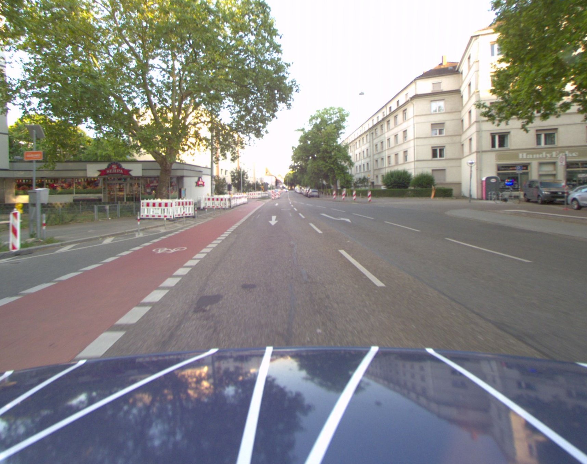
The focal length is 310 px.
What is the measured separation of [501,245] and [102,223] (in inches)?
691

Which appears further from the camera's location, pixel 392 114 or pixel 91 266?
pixel 392 114

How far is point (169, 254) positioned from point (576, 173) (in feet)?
121

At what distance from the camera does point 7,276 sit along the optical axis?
21.2 feet

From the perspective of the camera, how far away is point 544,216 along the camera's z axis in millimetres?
15709

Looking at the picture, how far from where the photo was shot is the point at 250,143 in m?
30.9

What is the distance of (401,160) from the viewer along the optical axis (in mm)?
47438

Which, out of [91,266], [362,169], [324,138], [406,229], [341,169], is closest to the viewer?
[91,266]

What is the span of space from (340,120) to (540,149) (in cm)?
3185

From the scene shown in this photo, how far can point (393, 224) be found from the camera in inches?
554

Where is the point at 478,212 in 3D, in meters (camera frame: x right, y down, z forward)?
(10.73, -1.27, 19.22)

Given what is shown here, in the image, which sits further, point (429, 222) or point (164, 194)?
point (164, 194)

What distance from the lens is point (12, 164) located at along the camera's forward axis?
23.7 meters

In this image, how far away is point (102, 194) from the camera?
85.0 feet

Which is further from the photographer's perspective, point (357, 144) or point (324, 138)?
point (357, 144)

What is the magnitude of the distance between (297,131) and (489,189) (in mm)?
35195

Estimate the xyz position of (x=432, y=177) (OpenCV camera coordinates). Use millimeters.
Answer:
(15588, -6292, 36248)

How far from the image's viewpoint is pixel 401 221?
15.0m

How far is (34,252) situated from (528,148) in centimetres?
3776

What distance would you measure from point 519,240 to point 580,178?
27.6 m

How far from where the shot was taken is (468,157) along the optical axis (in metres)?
36.7

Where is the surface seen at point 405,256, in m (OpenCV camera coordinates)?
(2.59, 0.54, 7.74)

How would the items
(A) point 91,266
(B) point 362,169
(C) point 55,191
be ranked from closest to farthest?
(A) point 91,266
(C) point 55,191
(B) point 362,169
